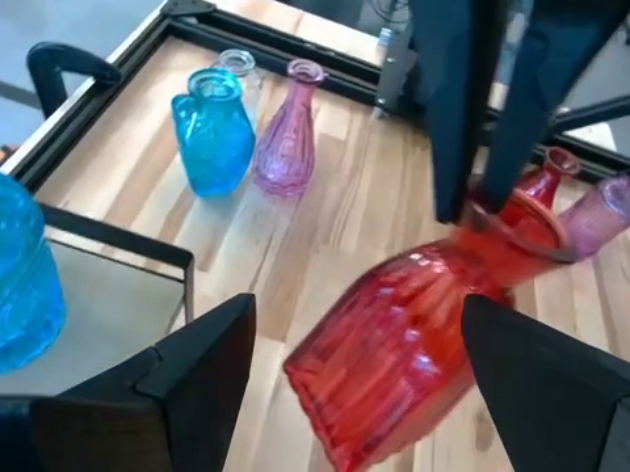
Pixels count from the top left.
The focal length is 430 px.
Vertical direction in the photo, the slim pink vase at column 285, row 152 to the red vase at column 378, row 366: down.
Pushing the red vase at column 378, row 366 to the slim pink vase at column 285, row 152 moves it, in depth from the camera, farther
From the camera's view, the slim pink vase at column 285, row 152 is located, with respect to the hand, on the left.
